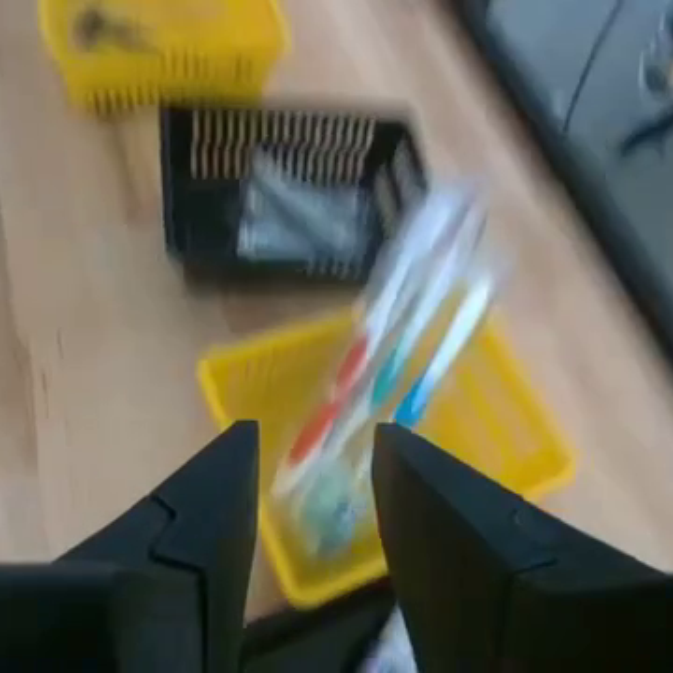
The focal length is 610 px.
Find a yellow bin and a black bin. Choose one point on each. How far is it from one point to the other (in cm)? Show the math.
Yellow bin: at (146, 53), depth ≈ 37.1 cm
Black bin: at (333, 146), depth ≈ 38.6 cm
Gap across the image ≈ 12.8 cm
Depth gap = 38.6 - 37.1 = 1.5 cm
Straight-line distance = √(gap across the image² + depth gap²) = √(12.8² + 1.5²) = 12.9 cm
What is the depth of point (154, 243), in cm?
36.3
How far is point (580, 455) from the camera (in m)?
0.356
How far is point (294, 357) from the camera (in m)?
0.310
